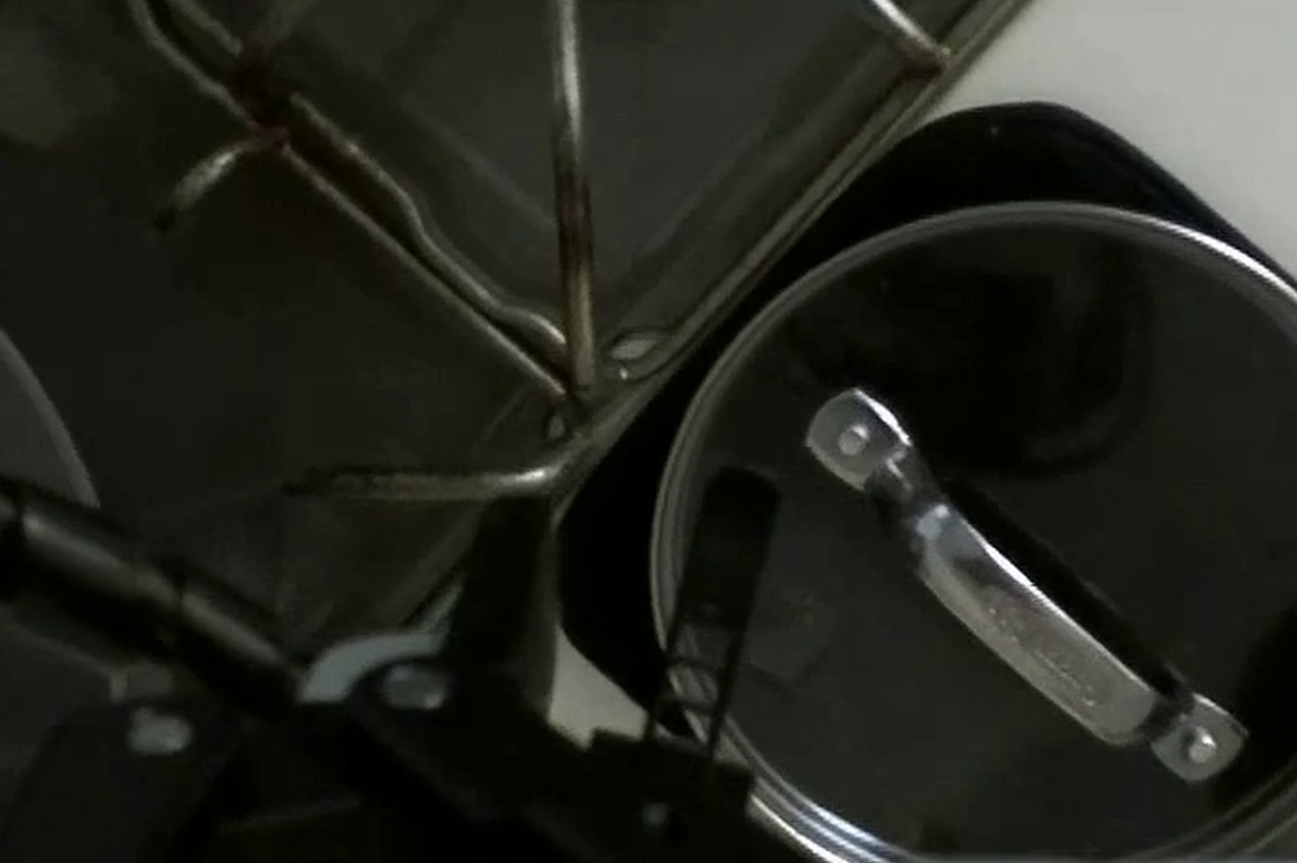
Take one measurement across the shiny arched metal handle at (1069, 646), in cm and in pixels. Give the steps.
Real size ≈ 11.7 cm
Edges: (813, 416), (1213, 775)
Size in the image = √((1213 − 813)² + (775 − 416)²) = 537 px
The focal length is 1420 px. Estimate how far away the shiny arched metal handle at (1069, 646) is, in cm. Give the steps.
Depth = focal length × real size / size in the image = 1420 × 11.7 / 537 = 30.9 cm
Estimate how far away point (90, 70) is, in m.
0.348
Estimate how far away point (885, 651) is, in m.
0.337
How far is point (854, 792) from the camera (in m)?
0.349
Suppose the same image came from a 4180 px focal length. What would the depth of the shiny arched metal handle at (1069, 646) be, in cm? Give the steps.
Depth = focal length × real size / size in the image = 4180 × 11.7 / 537 = 91.1 cm
